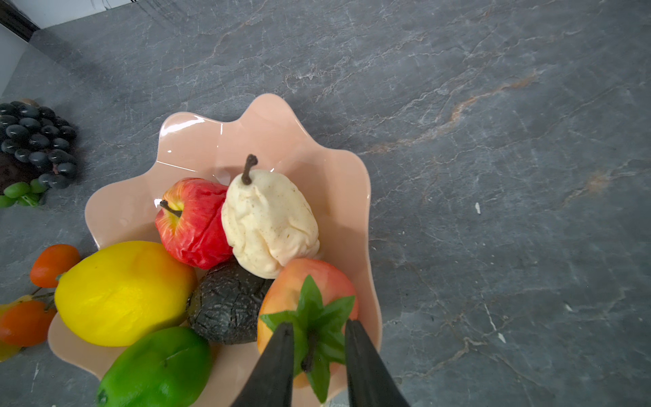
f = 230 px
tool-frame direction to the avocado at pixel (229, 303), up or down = down
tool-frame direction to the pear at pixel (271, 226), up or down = up
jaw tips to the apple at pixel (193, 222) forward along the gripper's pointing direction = 7.6 centimeters
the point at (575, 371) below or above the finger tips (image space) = below
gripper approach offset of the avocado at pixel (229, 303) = 4.6 centimeters
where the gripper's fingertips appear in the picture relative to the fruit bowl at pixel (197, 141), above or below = below
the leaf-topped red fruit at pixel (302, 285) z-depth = 10.7 centimeters
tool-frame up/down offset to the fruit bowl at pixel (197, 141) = 3.9 centimeters up
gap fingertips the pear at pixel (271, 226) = 5.4 centimeters
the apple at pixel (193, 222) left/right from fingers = 8.5 centimeters to the left
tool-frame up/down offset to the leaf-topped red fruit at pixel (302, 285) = 0.7 centimeters up
